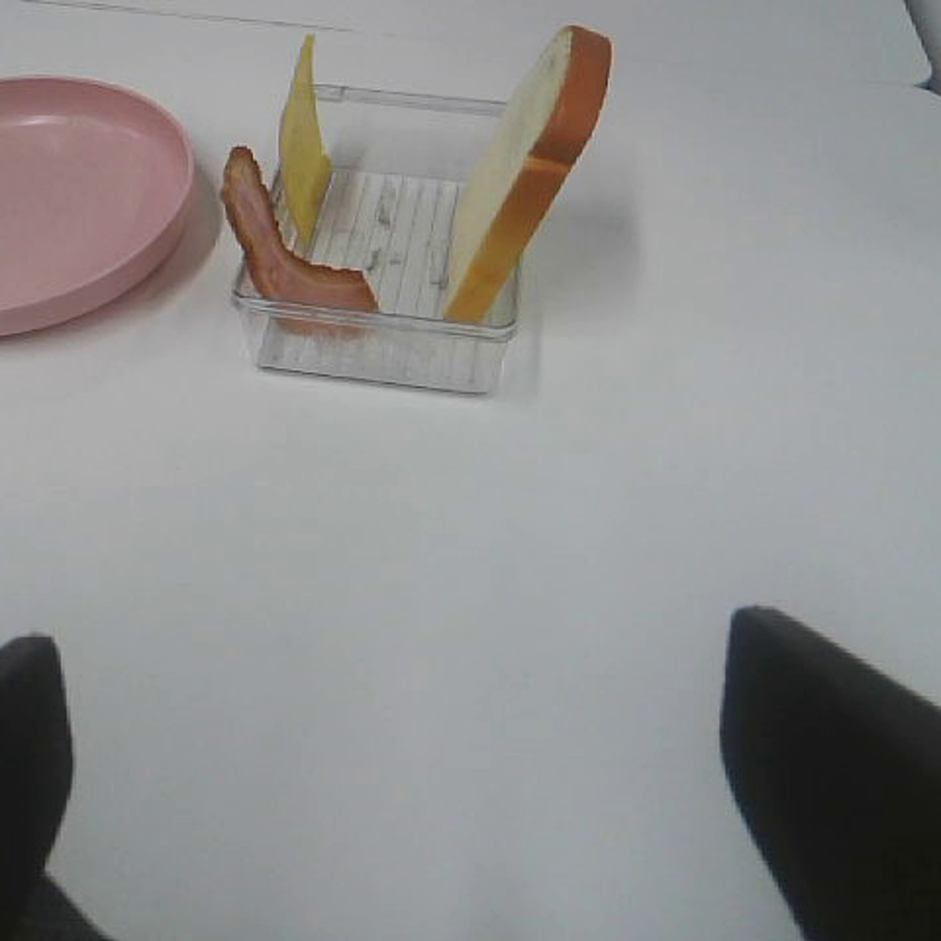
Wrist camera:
> Tell me how much farther the gripper must advance to line up with the bacon. (Unit: millimetres)
~362 millimetres
> Which way should I jog the tool to line it up with the bacon, left or right?
Left
